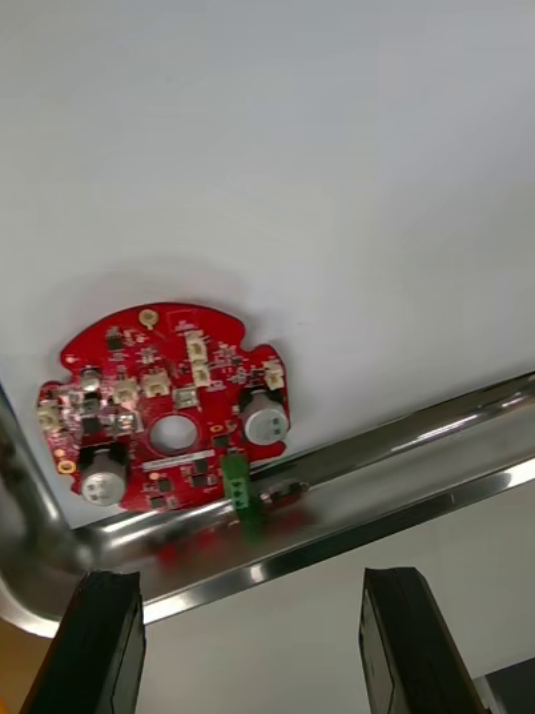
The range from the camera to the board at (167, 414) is 196 millimeters.
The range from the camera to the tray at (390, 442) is 225 millimeters.
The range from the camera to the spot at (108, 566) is 208 millimeters.
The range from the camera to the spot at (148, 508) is 214 millimeters.
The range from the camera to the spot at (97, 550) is 210 millimeters.
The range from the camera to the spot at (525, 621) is 280 millimeters.
